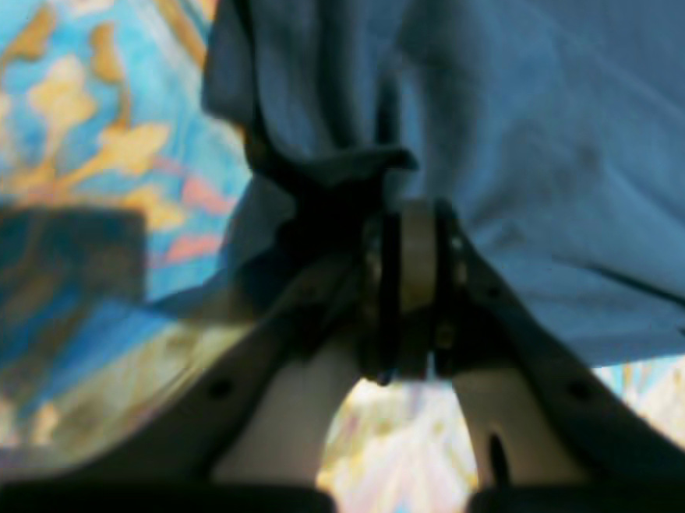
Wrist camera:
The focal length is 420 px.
So which is further, the spot at pixel (x=585, y=391) or the spot at pixel (x=665, y=398)? Answer: spot at pixel (x=665, y=398)
What's the camera's distance to the spot at pixel (x=65, y=405)? [centimeters] Answer: 12.9
Report the point-to-point distance between the spot at pixel (x=665, y=398) and the spot at pixel (x=377, y=77). [centimeters] Answer: 20.6
Which of these two is further from the camera: the spot at pixel (x=294, y=333), the spot at pixel (x=377, y=77)? Answer: spot at pixel (x=377, y=77)
